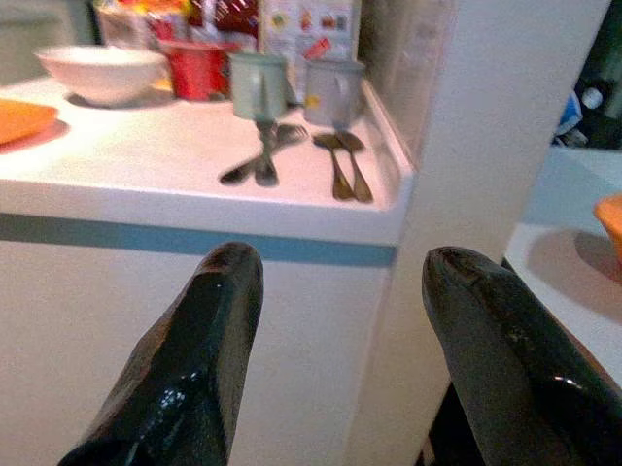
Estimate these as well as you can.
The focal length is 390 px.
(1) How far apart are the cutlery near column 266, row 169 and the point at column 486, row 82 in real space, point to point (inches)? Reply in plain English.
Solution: The segment joining the cutlery near column 266, row 169 and the point at column 486, row 82 has a length of 7.9 inches.
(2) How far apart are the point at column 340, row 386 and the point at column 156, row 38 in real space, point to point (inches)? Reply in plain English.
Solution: The segment joining the point at column 340, row 386 and the point at column 156, row 38 has a length of 24.6 inches.
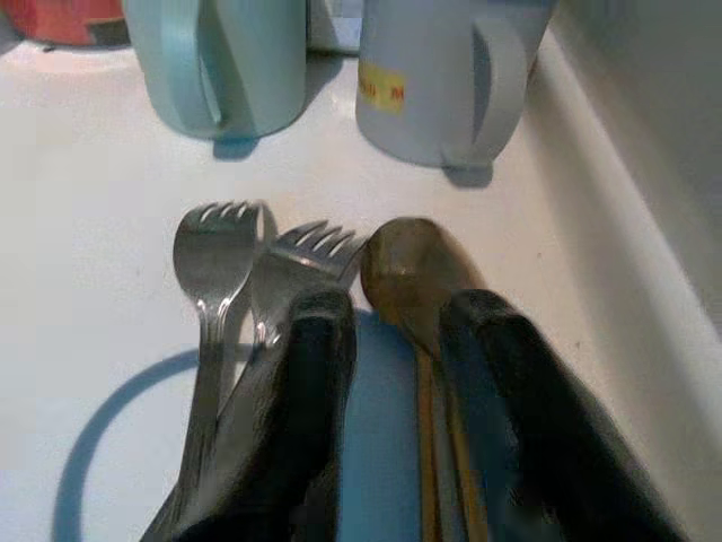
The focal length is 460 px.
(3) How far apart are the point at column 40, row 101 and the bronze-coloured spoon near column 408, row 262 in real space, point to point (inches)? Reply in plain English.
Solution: The segment joining the point at column 40, row 101 and the bronze-coloured spoon near column 408, row 262 has a length of 7.8 inches.
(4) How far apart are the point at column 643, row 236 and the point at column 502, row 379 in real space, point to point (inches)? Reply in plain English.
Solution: The segment joining the point at column 643, row 236 and the point at column 502, row 379 has a length of 3.9 inches.
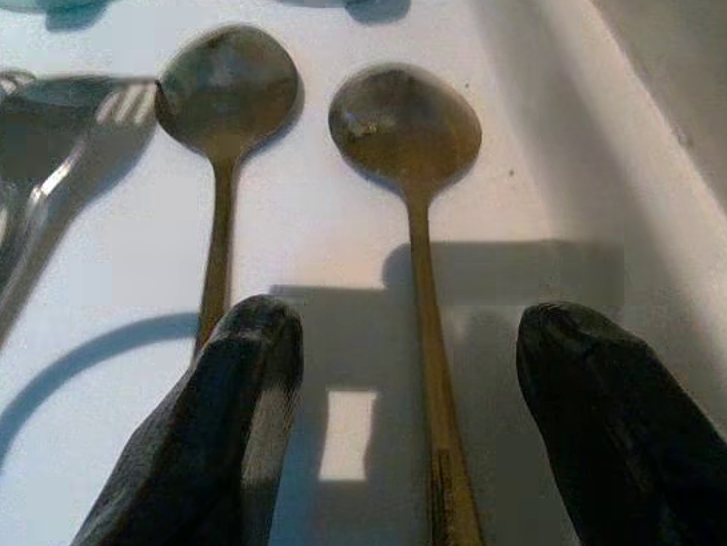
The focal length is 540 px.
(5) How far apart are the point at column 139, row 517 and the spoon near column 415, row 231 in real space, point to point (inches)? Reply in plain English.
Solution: The segment joining the point at column 139, row 517 and the spoon near column 415, row 231 has a length of 3.5 inches.
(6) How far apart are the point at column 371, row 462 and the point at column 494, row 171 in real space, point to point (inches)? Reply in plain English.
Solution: The segment joining the point at column 371, row 462 and the point at column 494, row 171 has a length of 3.1 inches.
